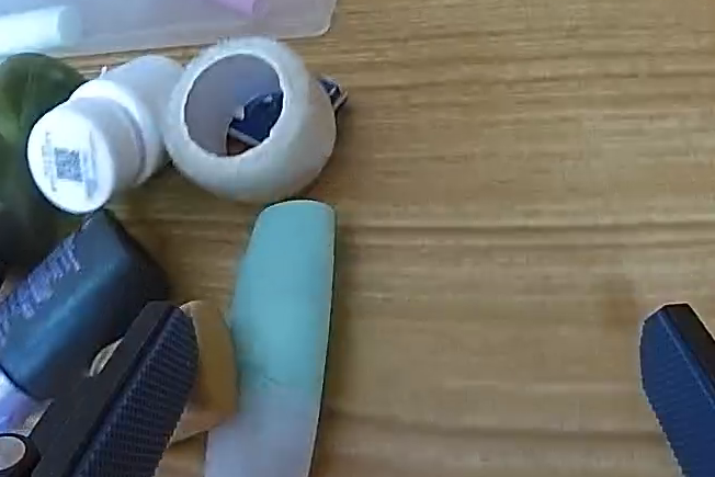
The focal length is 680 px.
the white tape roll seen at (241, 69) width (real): 4.2 centimetres
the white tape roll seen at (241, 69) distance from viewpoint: 16.2 centimetres
